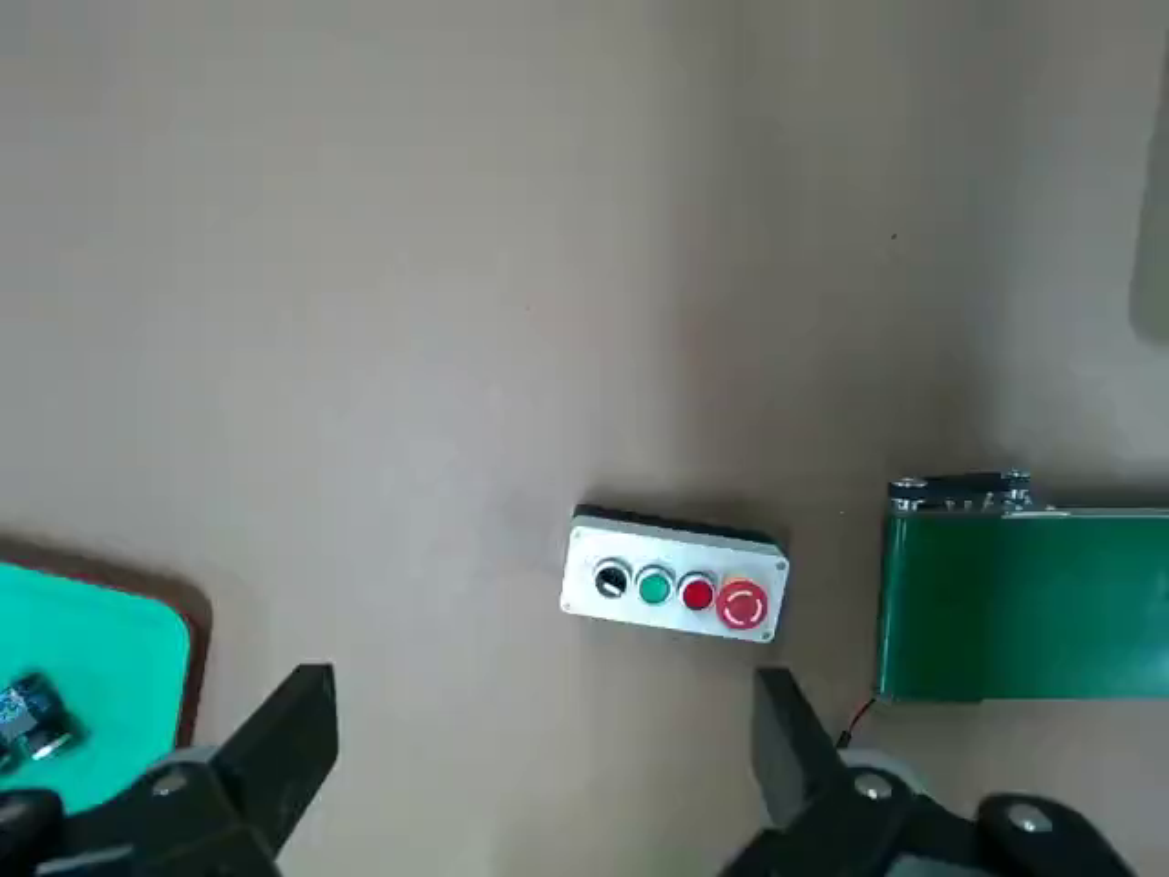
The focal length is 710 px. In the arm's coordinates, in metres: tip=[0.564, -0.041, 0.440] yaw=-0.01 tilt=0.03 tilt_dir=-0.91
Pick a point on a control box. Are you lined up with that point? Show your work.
Control box: pixel (647, 570)
Going straight down, the gripper lands at: (577, 430)
Error right in the picture ≈ 0.054 m
Error up in the picture ≈ -0.099 m
Picture right, in the arm's axes = (cos(yaw), sin(yaw)) = (cos(-0.01), sin(-0.01)) = (1.000, -0.010)
Picture up, in the arm's axes = (-sin(yaw), cos(yaw)) = (0.010, 1.000)
Move = error right × picture right + error up × picture up = 0.054 × (1.000, -0.010) + (-0.099) × (0.010, 1.000) = (0.053, -0.100) m
New position = tip + move = (0.564, -0.041) + (0.053, -0.100) = (0.617, -0.141) m
Distance to move = √(0.053² + (-0.100)²) = 0.113 m
Lined up (within 0.02 m)? 0.113 ≥ 0.02, so no
